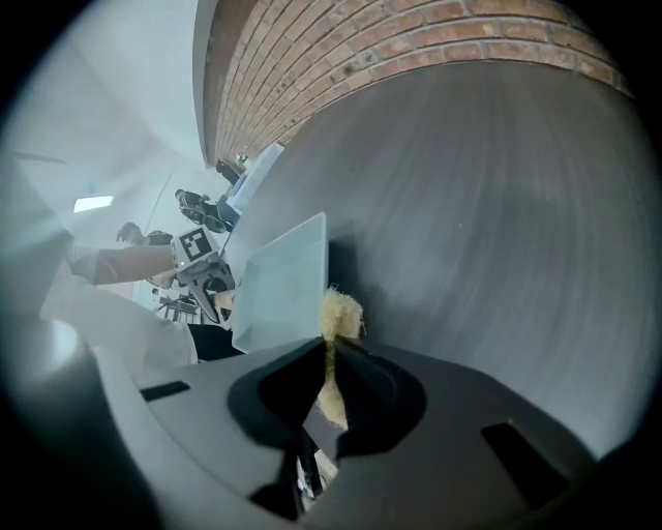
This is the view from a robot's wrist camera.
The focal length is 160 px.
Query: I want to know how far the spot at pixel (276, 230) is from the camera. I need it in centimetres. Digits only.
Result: 32.5
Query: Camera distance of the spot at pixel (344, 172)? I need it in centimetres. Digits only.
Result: 24.3
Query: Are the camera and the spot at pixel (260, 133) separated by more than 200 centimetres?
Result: No
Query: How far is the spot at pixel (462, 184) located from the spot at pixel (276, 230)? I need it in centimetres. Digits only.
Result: 32.1
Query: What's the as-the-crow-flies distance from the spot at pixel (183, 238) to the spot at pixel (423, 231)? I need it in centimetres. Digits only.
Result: 37.1
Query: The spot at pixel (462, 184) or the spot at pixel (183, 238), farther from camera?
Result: spot at pixel (183, 238)
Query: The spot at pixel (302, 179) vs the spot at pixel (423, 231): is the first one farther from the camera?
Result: Yes
